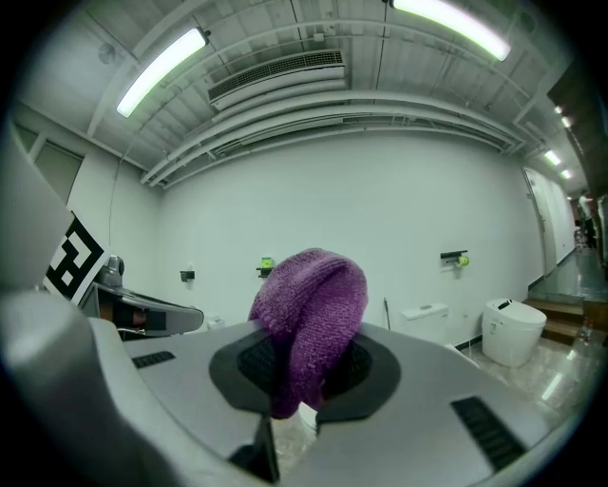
From this vantage point, how far off is the spot at pixel x=337, y=306? Answer in centimeters. Roughly is fine.
=> 8
The spot at pixel x=257, y=262 — depth? Answer in centimeters. Roughly is fine.
=> 136
Say the depth of the spot at pixel x=204, y=270. Answer in centimeters. Roughly is fine.
=> 146
Compute the depth of the spot at pixel x=234, y=293 in camera coordinates. Answer in centimeters. Roughly is fine.
=> 136
